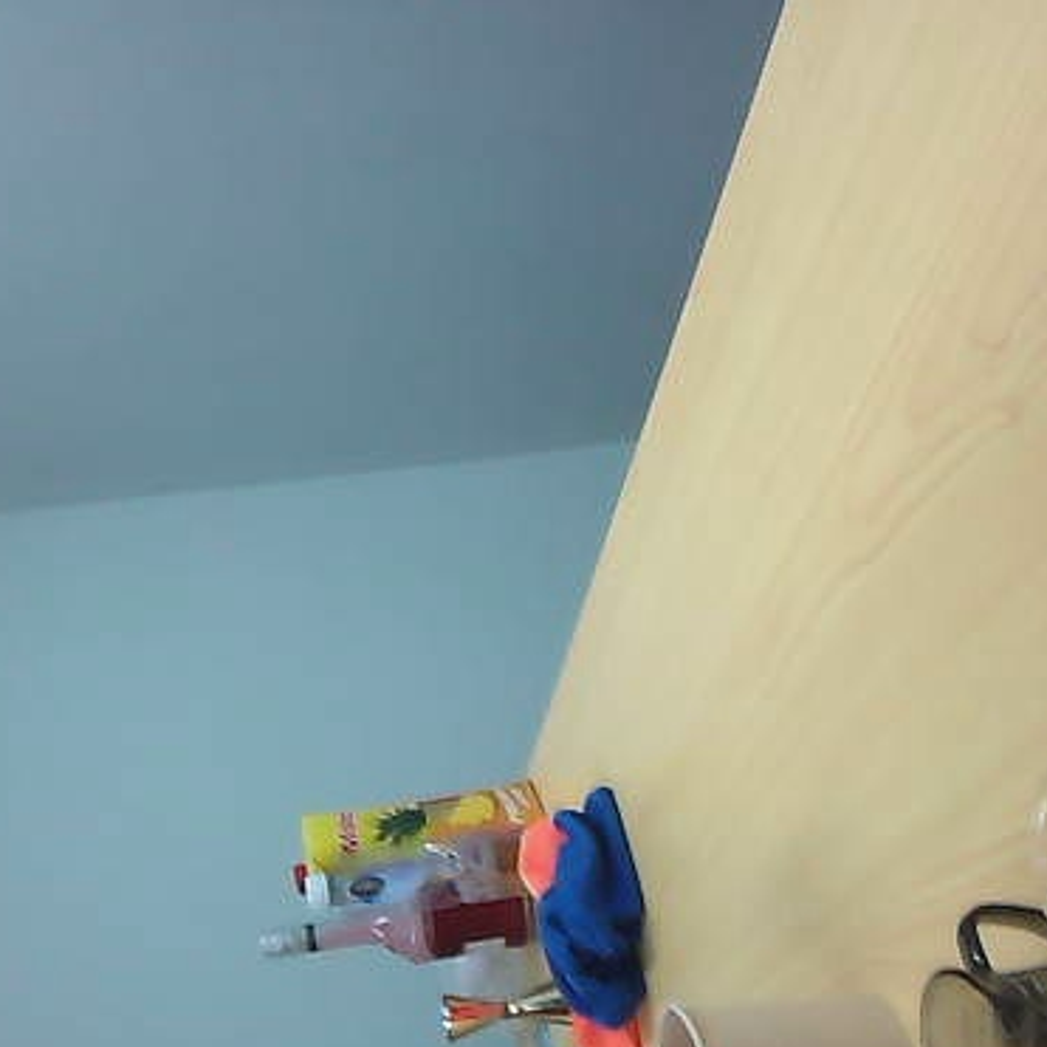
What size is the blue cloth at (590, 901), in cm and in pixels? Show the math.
Physical span ≈ 16.6 cm
Edges: (587, 797), (595, 1020)
Span in pixels = √((595 − 587)² + (1020 − 797)²) = 223 px
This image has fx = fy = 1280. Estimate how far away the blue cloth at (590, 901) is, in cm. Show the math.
Depth = focal length × physical span / span in pixels = 1280 × 16.6 / 223 = 95.3 cm
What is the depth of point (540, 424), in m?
2.773
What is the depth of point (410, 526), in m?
2.767
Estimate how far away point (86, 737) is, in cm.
241.2
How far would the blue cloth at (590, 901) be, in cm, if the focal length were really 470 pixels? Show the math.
Depth = focal length × physical span / span in pixels = 470 × 16.6 / 223 = 35.0 cm
